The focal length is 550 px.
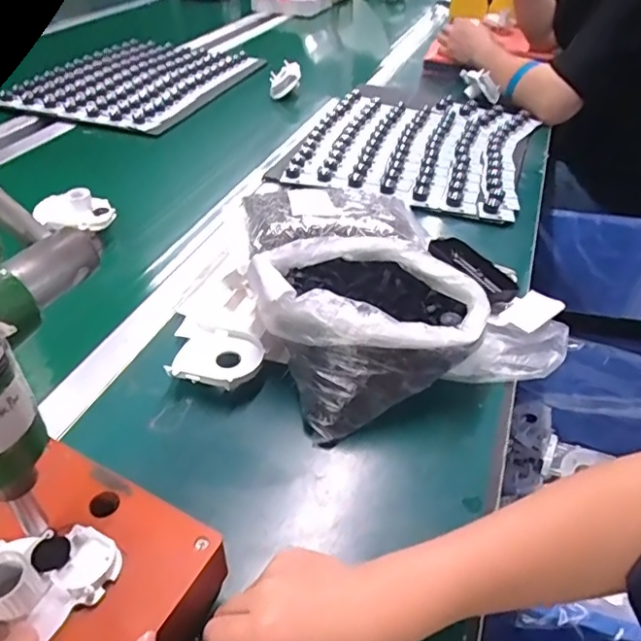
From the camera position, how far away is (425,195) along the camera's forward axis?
2.526ft

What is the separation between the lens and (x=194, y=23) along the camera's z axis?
1.64 metres

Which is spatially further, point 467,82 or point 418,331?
point 467,82

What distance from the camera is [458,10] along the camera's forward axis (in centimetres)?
146.8

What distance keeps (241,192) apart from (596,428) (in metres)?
0.66

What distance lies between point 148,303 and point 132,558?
32.4 cm

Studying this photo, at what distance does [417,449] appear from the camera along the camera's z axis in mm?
462

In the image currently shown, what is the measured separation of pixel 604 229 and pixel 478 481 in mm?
797

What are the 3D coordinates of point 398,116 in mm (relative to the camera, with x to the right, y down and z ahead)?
(136, -357, 963)

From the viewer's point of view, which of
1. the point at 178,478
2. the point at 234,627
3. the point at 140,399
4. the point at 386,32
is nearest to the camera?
the point at 234,627

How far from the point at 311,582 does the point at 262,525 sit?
0.10 metres

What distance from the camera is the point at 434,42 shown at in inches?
44.97

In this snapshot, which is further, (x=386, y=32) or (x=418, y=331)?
(x=386, y=32)

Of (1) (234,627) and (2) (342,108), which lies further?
(2) (342,108)

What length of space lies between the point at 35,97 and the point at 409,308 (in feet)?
2.73

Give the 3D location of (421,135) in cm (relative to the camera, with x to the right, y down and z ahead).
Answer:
(16.8, -30.7, 91.4)

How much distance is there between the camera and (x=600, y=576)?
1.099 ft

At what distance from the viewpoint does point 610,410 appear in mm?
804

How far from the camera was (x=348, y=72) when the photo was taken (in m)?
2.03

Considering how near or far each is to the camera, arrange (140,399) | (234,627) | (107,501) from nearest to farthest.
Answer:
(234,627) → (107,501) → (140,399)

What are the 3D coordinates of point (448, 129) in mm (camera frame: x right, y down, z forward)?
(216, -323, 933)

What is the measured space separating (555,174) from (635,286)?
265 millimetres

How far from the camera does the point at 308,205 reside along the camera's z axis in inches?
25.39
